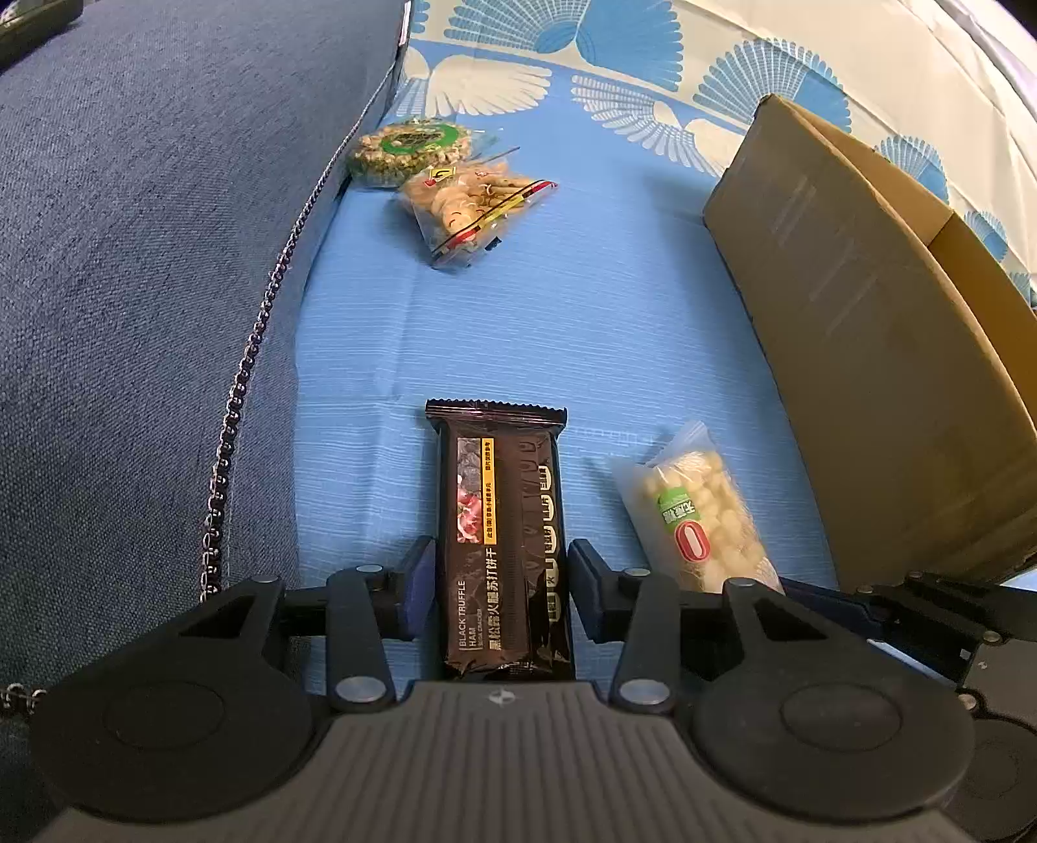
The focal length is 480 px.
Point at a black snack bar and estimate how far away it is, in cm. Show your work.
Location: (502, 543)
Endpoints: (439, 540), (563, 537)
Apparent span = sqrt((563 - 439)^2 + (540 - 537)^2) = 124 px
True span ≈ 4.0 cm
Distance = focal length * true span / apparent span = 480 * 4.0 / 124 = 15.5 cm
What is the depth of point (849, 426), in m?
0.198
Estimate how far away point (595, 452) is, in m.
0.206
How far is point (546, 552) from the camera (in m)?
0.149
